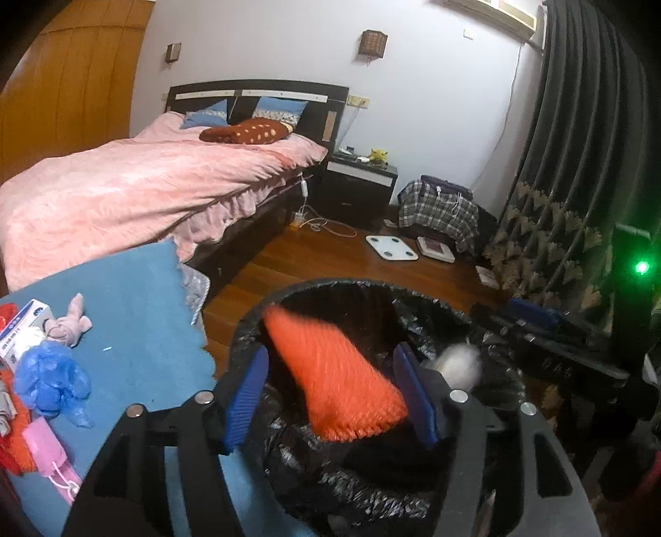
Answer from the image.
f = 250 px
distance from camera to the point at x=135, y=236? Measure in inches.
Roughly 19.0 inches
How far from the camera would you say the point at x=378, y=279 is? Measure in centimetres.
Roughly 134.0 centimetres
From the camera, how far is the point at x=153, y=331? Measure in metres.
Roughly 0.229 metres
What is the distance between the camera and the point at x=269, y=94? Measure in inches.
Roughly 64.8 inches
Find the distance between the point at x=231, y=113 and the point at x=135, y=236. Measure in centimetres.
Roughly 189.3 centimetres
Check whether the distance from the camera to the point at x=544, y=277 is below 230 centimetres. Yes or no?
Yes
